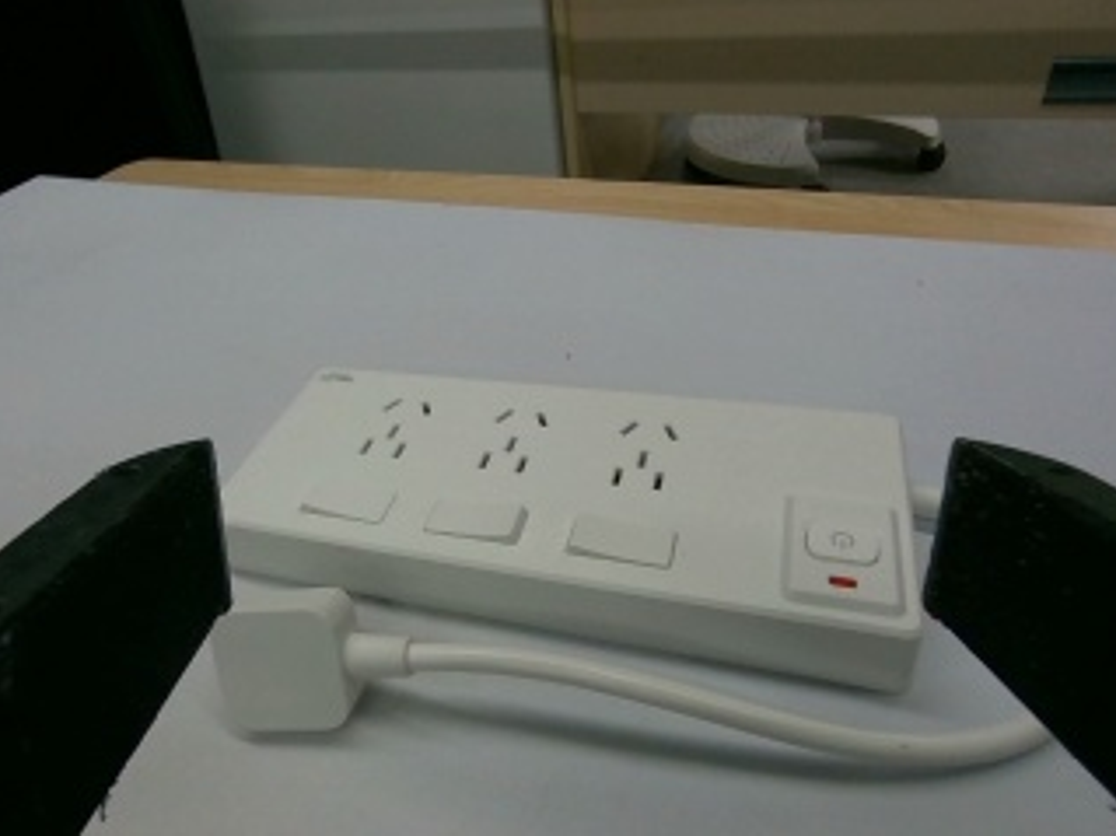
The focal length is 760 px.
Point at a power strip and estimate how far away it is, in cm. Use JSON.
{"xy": [680, 526], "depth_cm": 21.7}
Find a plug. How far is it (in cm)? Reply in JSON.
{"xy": [299, 662], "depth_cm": 19.7}
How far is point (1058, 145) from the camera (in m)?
1.77
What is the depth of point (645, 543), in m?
0.21
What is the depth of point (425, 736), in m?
0.20
